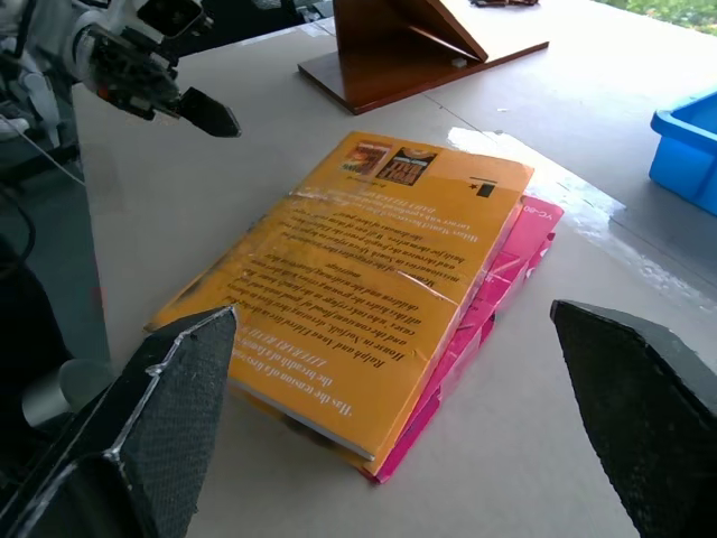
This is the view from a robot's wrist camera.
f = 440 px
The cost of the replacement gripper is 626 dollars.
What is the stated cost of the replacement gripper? 626 dollars
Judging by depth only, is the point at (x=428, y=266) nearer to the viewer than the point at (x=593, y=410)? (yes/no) no
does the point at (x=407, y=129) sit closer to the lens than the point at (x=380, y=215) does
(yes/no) no
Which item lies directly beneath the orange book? A pink book lies directly beneath the orange book.
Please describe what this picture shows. The picture shows two stacked books on a pale tabletop, viewed between dark gripper fingers, with a brown wooden object, part of a blue container and another robotic gripper nearby.
